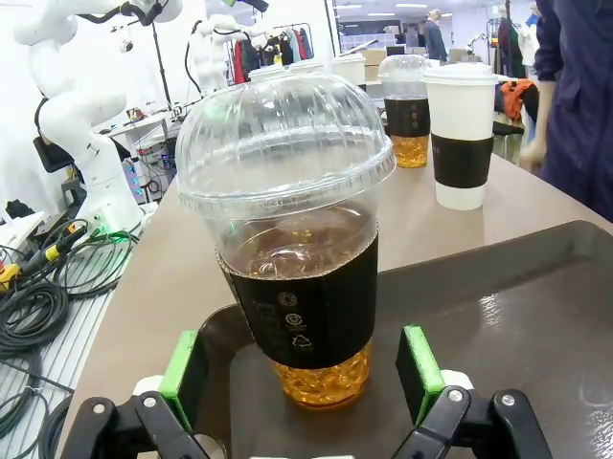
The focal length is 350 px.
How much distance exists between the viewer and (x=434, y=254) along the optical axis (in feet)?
1.050

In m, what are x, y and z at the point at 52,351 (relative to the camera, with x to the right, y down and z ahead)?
(-0.443, 0.196, 0.463)

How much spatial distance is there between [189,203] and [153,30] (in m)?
2.771

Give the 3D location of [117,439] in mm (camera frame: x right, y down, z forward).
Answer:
(-57, 60, 80)

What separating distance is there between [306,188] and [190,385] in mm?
78

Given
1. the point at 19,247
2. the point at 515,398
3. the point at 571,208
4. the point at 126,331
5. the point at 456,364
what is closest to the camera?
the point at 515,398

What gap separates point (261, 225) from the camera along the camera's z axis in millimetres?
116

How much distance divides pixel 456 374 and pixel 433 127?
329mm

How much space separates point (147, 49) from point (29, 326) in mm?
2443

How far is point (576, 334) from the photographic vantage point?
19.6cm

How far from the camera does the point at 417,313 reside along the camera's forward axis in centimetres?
25.3

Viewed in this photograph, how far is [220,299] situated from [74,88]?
73.5cm

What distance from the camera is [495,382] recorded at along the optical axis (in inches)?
7.29

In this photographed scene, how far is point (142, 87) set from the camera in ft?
7.232

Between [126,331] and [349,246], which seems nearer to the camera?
[349,246]

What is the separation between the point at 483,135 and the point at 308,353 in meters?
0.313

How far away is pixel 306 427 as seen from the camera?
184 millimetres

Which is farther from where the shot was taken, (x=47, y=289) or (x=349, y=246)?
(x=47, y=289)

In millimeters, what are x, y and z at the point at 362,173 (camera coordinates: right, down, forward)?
(19, -22, 115)

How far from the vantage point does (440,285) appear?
0.863 feet

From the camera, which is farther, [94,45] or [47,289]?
[94,45]

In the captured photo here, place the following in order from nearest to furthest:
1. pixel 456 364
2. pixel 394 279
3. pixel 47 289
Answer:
1. pixel 456 364
2. pixel 394 279
3. pixel 47 289

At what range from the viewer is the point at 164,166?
2.919m
